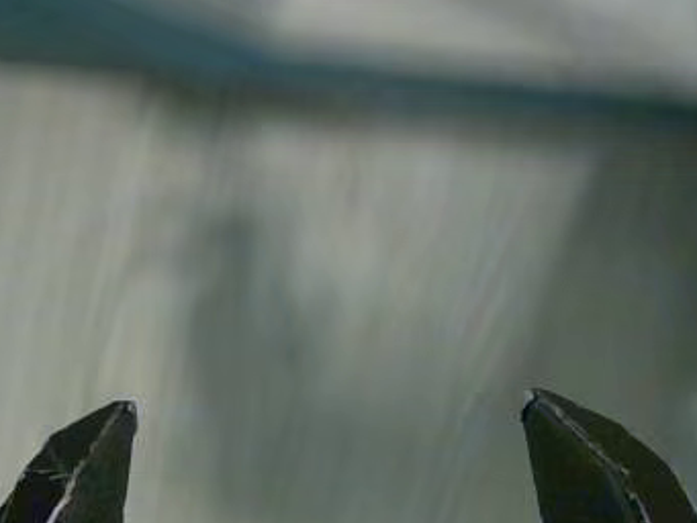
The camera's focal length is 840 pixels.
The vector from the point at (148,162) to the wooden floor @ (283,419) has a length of 0.209 m.
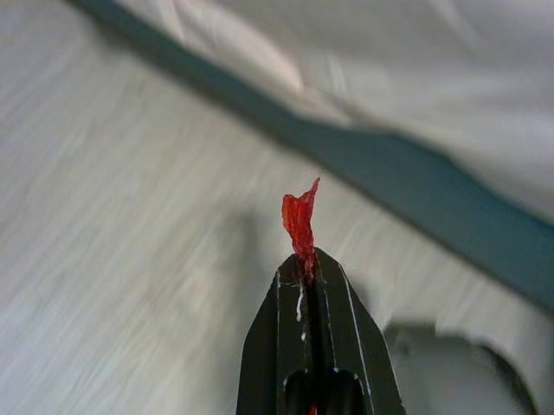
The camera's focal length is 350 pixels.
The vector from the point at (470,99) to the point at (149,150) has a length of 0.532 m.
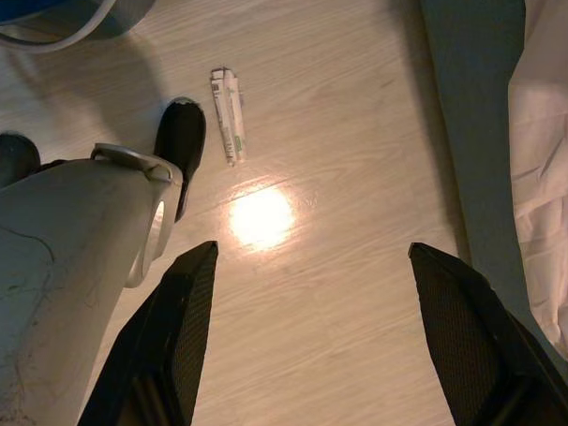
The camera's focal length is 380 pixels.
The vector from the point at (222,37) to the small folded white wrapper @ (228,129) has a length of 0.136 m.
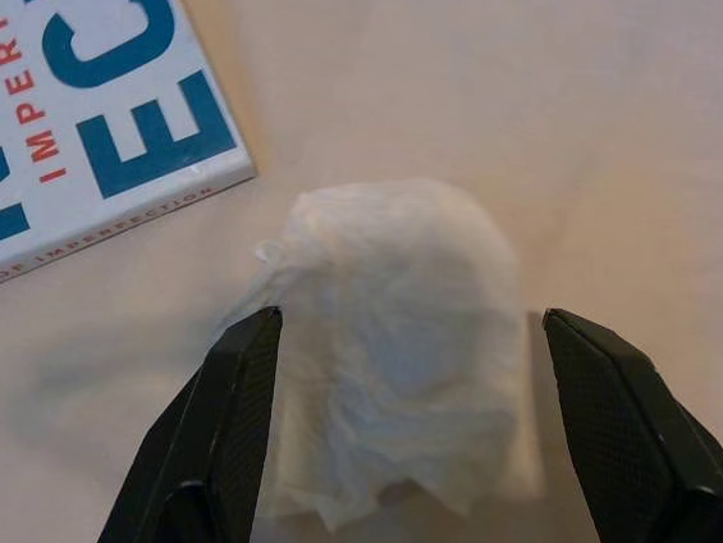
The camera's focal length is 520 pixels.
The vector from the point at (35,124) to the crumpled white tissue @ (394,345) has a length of 0.101 m.
